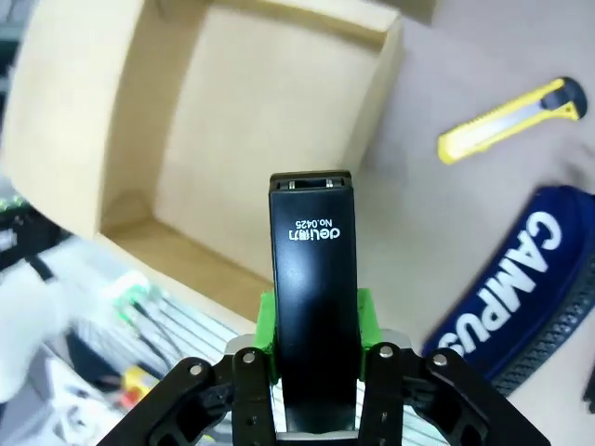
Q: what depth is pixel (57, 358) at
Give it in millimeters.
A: 649 millimeters
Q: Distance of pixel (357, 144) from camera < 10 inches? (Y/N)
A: Y
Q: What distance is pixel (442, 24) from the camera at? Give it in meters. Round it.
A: 0.22 meters
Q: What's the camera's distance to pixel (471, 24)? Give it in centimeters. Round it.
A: 21 centimeters
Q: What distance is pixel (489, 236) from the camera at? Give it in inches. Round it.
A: 10 inches
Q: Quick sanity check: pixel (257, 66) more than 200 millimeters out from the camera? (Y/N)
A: Y
